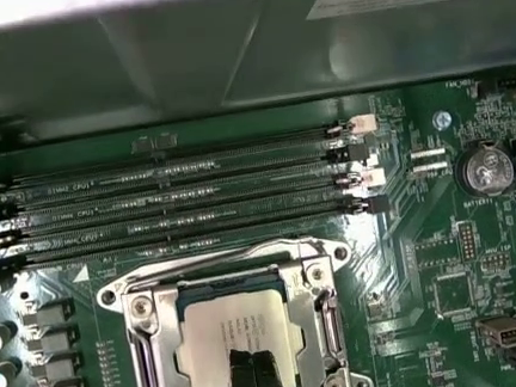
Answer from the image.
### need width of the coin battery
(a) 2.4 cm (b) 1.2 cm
(a)

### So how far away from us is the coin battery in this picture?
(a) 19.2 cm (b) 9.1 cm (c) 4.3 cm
(a)

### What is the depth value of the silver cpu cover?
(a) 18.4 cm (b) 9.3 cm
(a)

